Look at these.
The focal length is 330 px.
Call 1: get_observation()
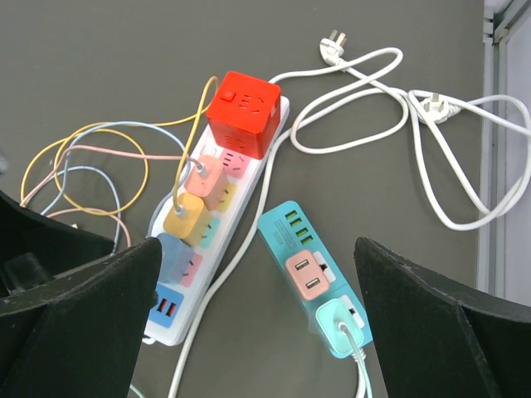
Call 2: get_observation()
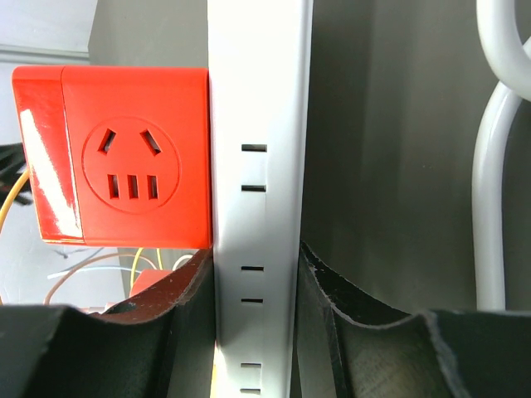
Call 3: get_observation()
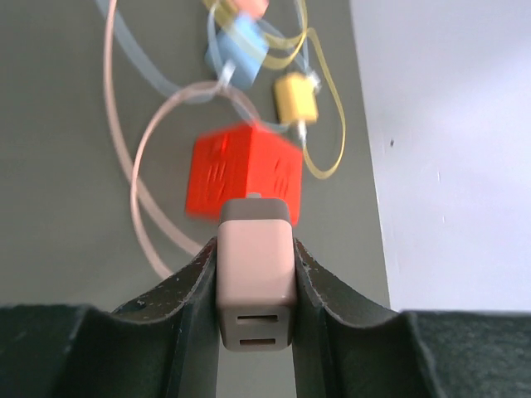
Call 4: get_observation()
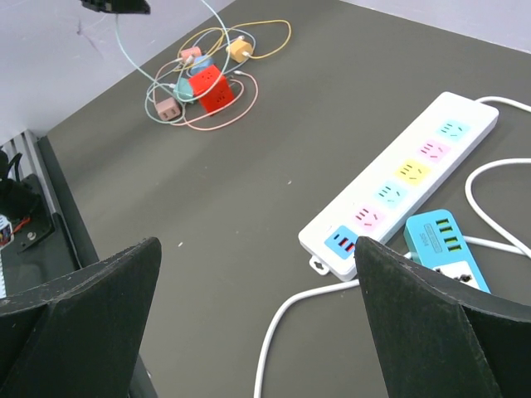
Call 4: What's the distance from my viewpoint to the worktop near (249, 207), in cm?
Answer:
The depth is 48.2cm.
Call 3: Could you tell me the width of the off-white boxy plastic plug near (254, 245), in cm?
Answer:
That'd be about 2.6cm.
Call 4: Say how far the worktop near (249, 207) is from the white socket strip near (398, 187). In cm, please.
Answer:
The distance is about 20.7cm.
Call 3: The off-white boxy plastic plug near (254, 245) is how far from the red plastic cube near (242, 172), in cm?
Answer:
The distance is about 10.0cm.
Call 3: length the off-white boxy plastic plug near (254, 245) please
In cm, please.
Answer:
I make the off-white boxy plastic plug near (254, 245) about 5.8cm.
